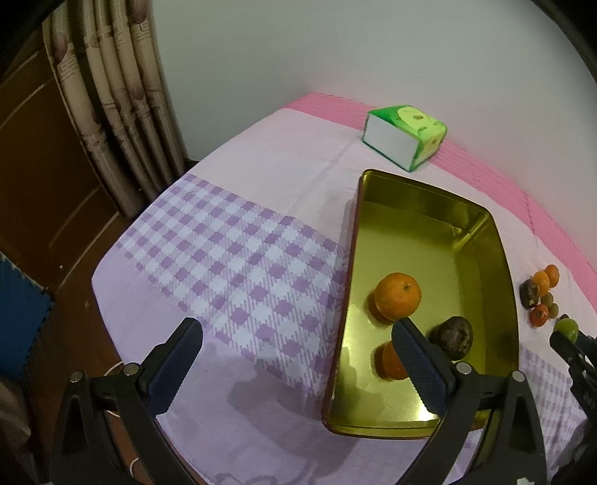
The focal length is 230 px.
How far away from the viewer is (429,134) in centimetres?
26.6

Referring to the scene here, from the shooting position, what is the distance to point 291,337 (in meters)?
0.178

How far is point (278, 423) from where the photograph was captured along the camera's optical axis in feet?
0.465

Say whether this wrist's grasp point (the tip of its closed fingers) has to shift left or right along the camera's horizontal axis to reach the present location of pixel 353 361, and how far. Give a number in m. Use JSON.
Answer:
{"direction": "right", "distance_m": 0.046}

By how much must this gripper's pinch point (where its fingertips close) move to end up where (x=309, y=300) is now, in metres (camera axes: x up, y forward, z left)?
(-0.005, 0.065, -0.011)

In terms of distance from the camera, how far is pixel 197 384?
15.4 cm

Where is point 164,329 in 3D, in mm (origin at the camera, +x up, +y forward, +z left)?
(-68, 176, 120)

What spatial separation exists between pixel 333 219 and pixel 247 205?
0.316 ft

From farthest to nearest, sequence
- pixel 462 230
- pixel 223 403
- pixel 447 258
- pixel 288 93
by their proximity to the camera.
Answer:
1. pixel 288 93
2. pixel 462 230
3. pixel 447 258
4. pixel 223 403

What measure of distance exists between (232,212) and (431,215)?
0.236 meters

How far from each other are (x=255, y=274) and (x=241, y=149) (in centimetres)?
20.9

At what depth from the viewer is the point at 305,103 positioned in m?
0.417

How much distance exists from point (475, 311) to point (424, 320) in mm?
74

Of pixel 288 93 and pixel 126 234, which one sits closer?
pixel 126 234

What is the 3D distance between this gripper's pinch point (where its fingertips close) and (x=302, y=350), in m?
0.060

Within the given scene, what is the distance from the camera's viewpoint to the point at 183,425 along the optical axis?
0.435 feet

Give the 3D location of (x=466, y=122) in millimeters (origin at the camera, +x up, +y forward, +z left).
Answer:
(277, 327, -357)

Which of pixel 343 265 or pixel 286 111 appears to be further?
pixel 286 111

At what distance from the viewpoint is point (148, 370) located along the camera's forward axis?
0.063 metres

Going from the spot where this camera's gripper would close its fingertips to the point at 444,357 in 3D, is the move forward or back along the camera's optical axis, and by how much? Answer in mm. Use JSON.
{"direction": "back", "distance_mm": 61}

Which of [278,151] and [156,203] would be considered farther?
[278,151]

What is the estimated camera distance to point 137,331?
0.563 ft

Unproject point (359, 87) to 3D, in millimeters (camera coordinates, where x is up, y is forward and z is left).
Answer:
(378, 408, -141)

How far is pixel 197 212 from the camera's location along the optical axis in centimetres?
24.5

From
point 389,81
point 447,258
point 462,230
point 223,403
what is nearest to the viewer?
point 223,403

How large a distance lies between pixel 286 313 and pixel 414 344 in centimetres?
12.2

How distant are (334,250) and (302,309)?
0.225ft
